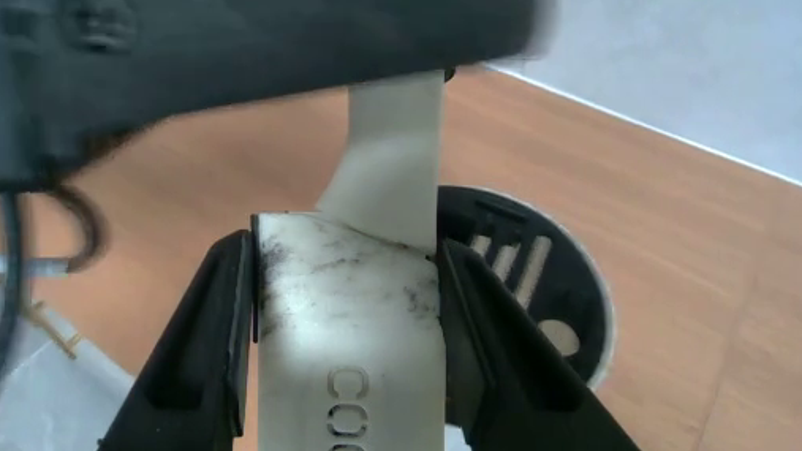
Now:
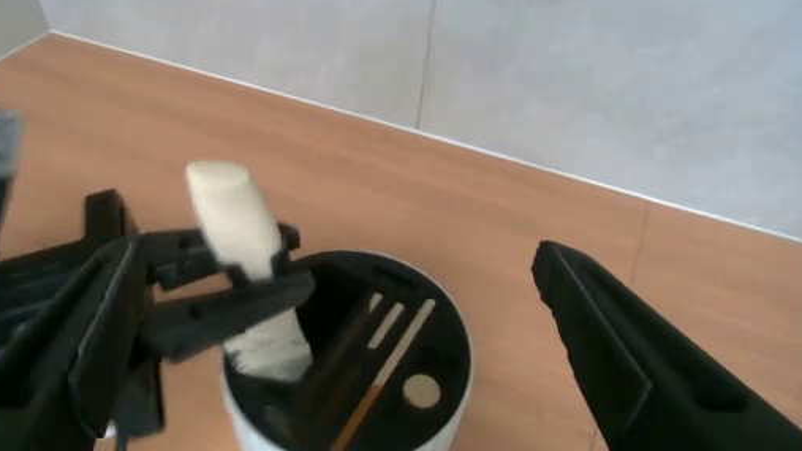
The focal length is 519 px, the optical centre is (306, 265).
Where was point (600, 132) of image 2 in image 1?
[749, 94]
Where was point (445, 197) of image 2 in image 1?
[548, 150]
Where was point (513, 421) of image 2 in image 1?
[610, 403]
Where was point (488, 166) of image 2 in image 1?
[598, 122]
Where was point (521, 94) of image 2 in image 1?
[661, 40]
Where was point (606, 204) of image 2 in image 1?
[733, 180]
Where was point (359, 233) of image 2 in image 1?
[450, 178]
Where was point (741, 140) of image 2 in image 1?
out of view
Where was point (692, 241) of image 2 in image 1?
out of view
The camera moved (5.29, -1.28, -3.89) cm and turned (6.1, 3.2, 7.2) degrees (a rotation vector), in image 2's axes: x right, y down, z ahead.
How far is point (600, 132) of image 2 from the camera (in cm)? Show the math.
In image 1: (749, 94)
Lens distortion: small
Without the rotation = (749, 94) rotated by (-6.1, -3.2, -7.2) degrees = (669, 111)
Disparity in x = 669 - 600 = 69 px
Pixels from centre = 669 - 306 = 363 px
Depth = (focal length * move right - pixels from centre * move ahead) / disparity = (519 * 5.29 - 363 * (-3.89)) / 69 = (2745.51 - (-1412.07)) / 69 = 4157.58 / 69 = 60.3 cm
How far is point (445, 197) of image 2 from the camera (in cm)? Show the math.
In image 1: (548, 150)
Lens distortion: small
Without the rotation = (548, 150) rotated by (-6.1, -3.2, -7.2) degrees = (497, 182)
Disparity in x = 497 - 445 = 52 px
Pixels from centre = 497 - 306 = 191 px
Depth = (focal length * move right - pixels from centre * move ahead) / disparity = (519 * 5.29 - 191 * (-3.89)) / 52 = (2745.51 - (-742.99)) / 52 = 3488.5 / 52 = 67.1 cm
